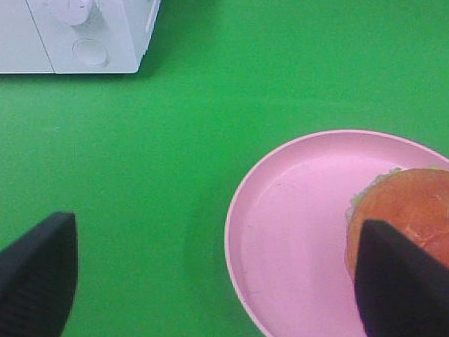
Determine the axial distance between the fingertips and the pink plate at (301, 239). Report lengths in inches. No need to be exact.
Approx. 9 in.
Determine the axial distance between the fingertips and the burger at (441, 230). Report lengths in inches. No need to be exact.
Approx. 6 in.
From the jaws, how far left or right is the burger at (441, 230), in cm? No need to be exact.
Around 13 cm to the right.
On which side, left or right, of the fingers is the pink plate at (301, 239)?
Pretty sure it's right.
